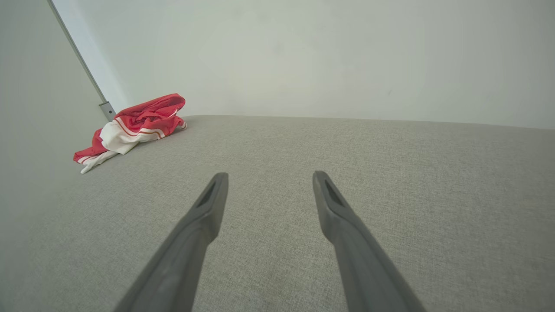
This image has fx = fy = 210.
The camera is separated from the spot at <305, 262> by 7.0 inches.
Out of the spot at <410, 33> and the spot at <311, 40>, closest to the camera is the spot at <410, 33>.
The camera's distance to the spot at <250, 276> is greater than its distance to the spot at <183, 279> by 4.5 inches.
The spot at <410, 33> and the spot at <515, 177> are 14.3 inches apart.
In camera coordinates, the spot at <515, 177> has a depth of 8.0 inches.
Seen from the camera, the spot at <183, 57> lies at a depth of 28.1 inches.
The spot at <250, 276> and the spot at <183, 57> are 30.8 inches apart.
